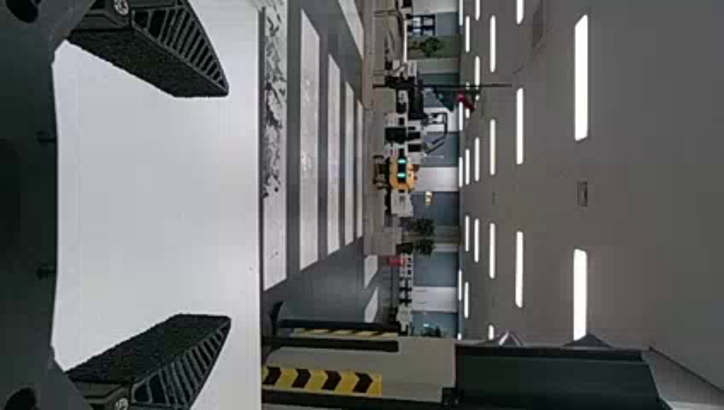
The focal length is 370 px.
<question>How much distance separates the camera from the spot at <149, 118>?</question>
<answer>Approx. 38 centimeters.</answer>
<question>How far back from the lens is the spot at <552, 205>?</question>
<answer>Approx. 473 centimeters.</answer>
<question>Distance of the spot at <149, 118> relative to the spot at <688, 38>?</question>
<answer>Approx. 315 centimeters.</answer>
